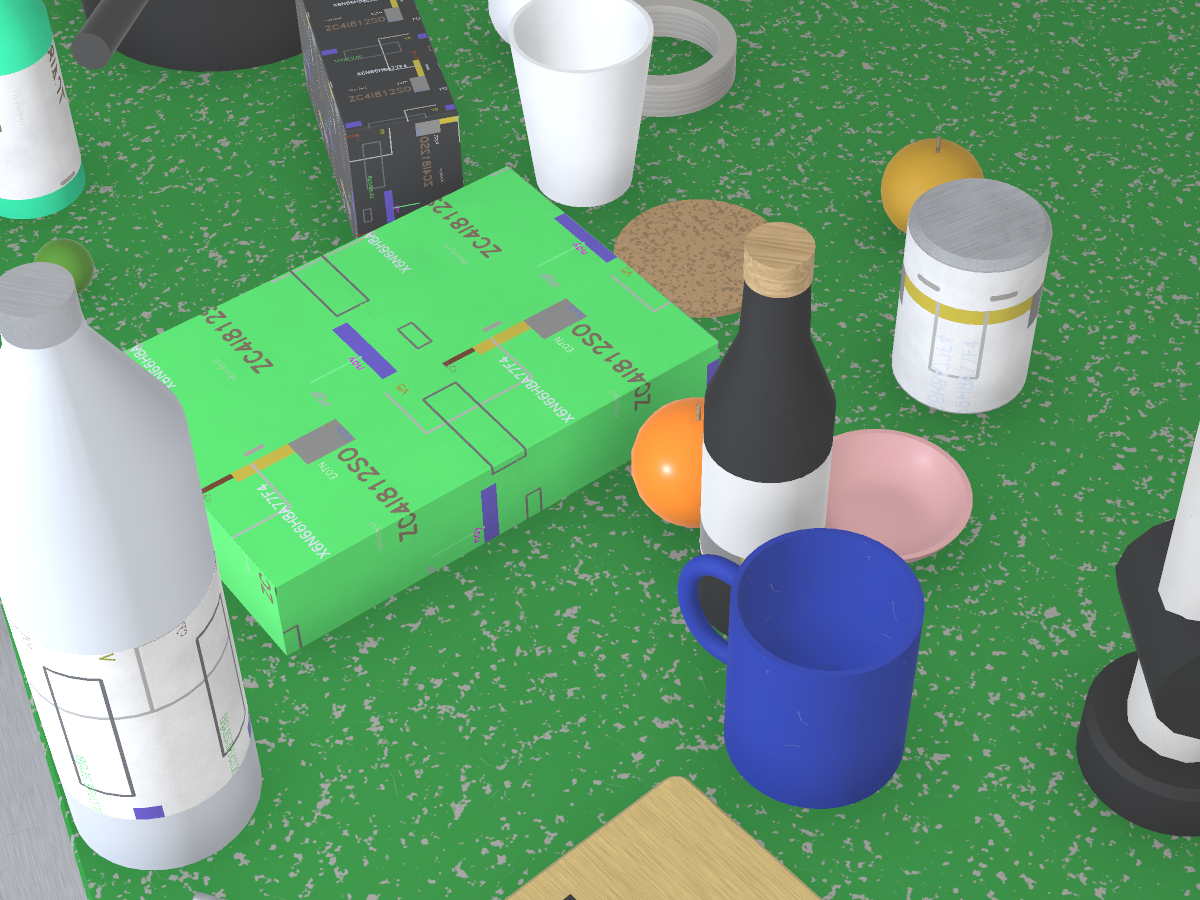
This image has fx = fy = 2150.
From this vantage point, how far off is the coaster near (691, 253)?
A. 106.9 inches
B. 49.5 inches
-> B.
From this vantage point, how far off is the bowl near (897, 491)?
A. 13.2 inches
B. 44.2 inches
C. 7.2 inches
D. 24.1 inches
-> B.
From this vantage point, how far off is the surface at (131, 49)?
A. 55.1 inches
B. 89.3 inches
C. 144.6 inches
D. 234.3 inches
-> A.
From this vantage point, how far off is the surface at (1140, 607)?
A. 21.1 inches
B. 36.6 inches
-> B.
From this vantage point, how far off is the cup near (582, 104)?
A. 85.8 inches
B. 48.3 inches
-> B.
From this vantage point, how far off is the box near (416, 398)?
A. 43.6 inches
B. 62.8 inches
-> A.
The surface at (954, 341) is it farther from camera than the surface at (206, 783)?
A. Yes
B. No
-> A.
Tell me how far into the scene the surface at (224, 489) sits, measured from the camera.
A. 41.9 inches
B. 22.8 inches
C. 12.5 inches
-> A.
